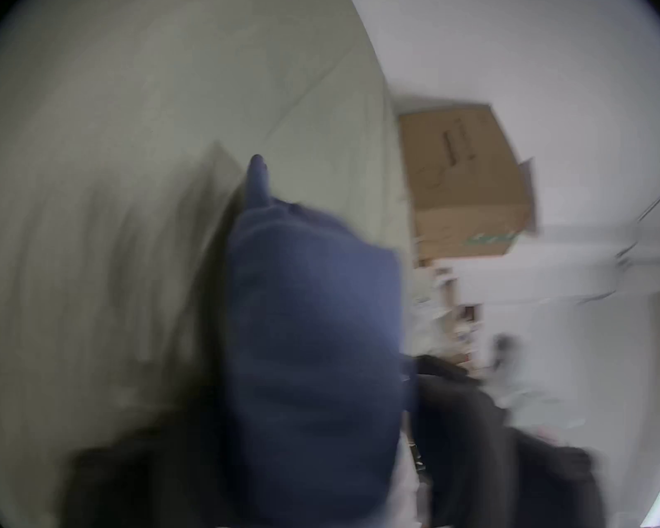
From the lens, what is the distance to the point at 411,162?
0.88m

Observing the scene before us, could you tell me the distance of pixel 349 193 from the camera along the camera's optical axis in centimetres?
22.4

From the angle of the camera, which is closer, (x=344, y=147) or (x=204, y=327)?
(x=204, y=327)

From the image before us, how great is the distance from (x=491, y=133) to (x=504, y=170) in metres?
0.22

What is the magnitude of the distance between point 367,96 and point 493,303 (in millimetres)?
3090

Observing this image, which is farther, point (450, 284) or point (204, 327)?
point (450, 284)

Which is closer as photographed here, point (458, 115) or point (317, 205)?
point (317, 205)

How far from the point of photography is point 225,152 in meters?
0.09

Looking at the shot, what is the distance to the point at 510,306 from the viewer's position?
2.47 meters

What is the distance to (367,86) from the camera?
401 millimetres

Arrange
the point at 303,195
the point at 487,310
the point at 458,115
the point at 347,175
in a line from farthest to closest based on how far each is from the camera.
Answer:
the point at 487,310 → the point at 458,115 → the point at 347,175 → the point at 303,195

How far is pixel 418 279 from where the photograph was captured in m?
0.75

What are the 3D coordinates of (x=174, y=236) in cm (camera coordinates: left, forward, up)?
(5.3, 6.8, 1.0)

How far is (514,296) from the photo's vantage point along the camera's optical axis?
241.4cm

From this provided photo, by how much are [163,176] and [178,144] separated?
1.4 cm

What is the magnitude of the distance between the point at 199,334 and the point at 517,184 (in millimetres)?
1005

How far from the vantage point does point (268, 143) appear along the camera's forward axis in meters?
0.12

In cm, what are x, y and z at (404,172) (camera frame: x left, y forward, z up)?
(-29.5, 86.8, 36.7)

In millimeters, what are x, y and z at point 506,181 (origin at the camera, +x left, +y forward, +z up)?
(-654, 688, 322)

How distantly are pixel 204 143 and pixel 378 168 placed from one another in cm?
33.6

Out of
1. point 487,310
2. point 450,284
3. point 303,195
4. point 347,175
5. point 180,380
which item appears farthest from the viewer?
point 487,310

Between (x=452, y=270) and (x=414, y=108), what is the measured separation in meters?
2.34

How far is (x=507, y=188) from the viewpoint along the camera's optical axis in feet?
2.23
